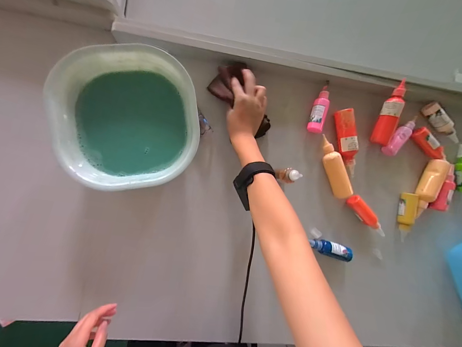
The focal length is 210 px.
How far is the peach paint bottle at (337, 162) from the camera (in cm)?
46.0
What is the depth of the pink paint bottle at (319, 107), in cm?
46.2
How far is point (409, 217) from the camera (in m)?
0.477
